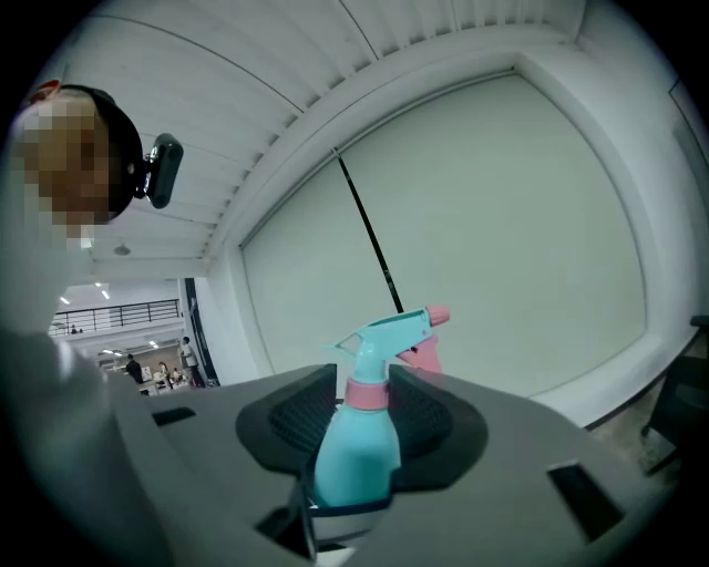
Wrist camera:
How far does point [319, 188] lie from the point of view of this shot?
Estimated at 4.2ft.
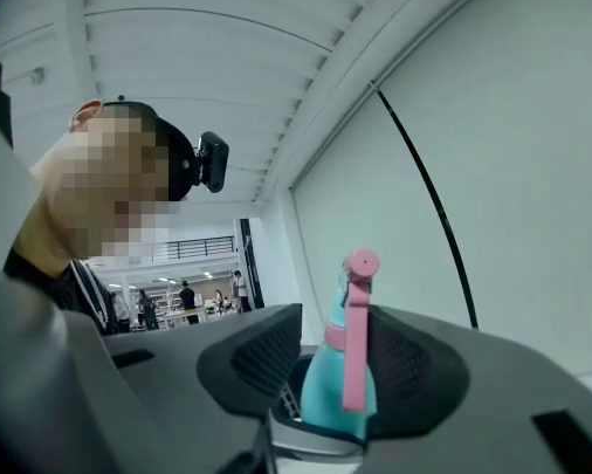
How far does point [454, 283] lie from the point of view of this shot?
Estimated at 2.4ft.
